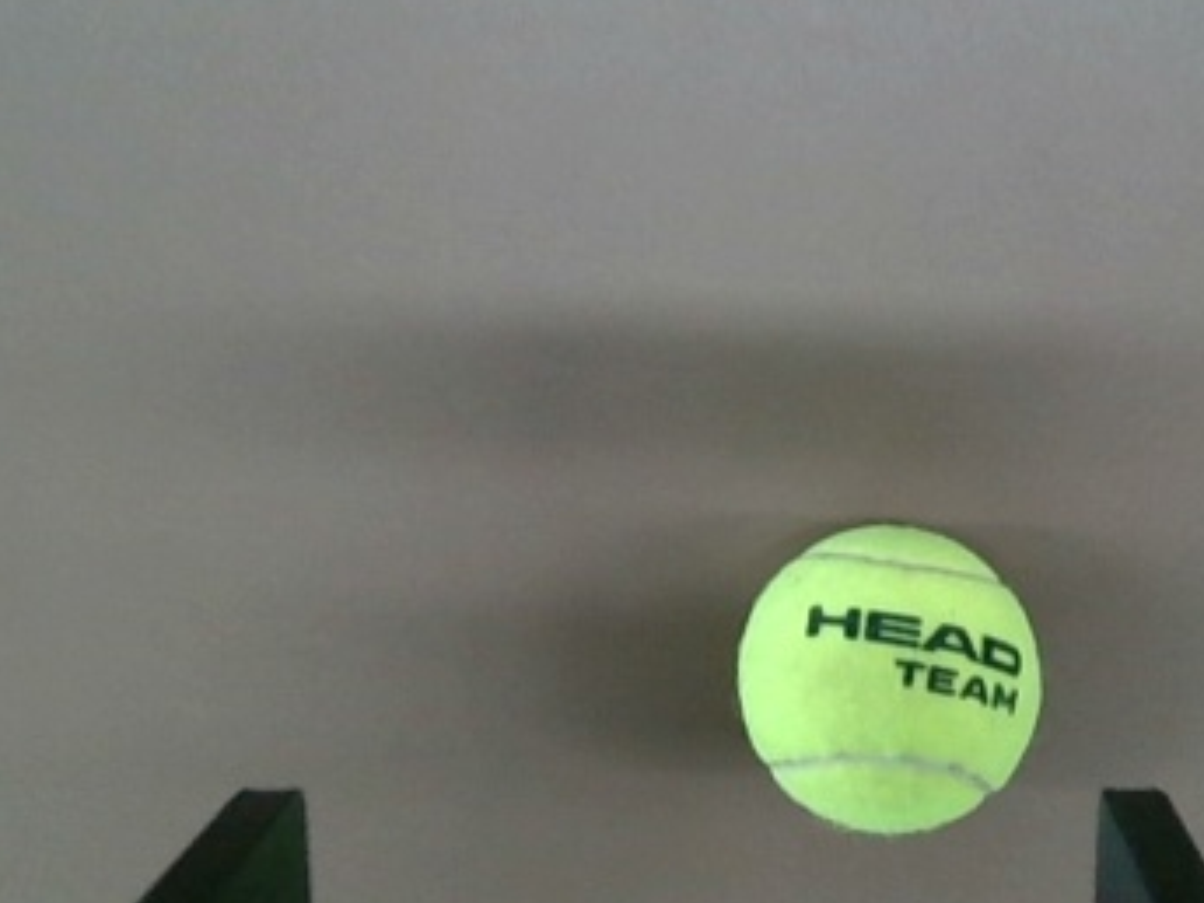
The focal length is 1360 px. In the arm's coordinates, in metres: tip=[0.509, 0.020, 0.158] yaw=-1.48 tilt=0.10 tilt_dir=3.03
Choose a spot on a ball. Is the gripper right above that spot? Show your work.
Ball: at (887, 677)
Where the gripper would land: (760, 442)
Gap right in the image ≈ 0.027 m
Gap up in the image ≈ -0.035 m
Image right, in the arm's axes = (cos(yaw), sin(yaw)) = (cos(-1.48), sin(-1.48)) = (0.091, -0.996)
Image up, in the arm's axes = (-sin(yaw), cos(yaw)) = (0.996, 0.091)
Move = gap right · image right + gap up · image up = 0.027 · (0.091, -0.996) + (-0.035) · (0.996, 0.091) = (-0.032, -0.030) m
New position = tip + move = (0.509, 0.020) + (-0.032, -0.030) = (0.477, -0.010) m
Length of the move = √((-0.032)² + (-0.030)²) = 0.044 m
Lined up (within 0.02 m)? 0.044 ≥ 0.02, so no
